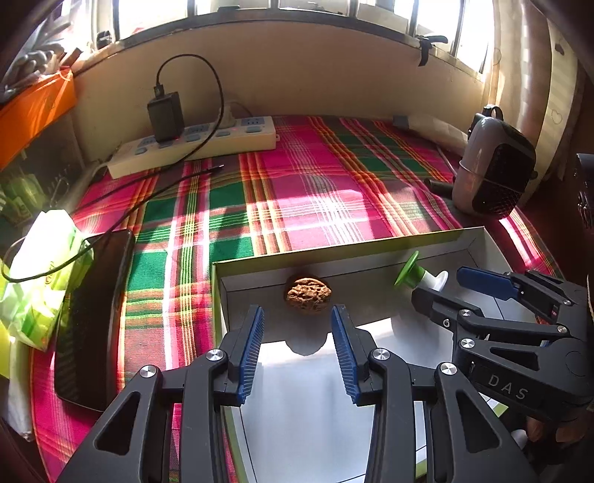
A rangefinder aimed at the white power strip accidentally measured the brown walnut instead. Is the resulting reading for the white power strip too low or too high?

Too low.

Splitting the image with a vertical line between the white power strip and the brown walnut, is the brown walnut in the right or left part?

Right.

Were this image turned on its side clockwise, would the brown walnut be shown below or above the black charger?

Below.

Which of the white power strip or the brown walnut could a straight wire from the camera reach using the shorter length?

The brown walnut.

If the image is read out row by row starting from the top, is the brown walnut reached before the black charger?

No.

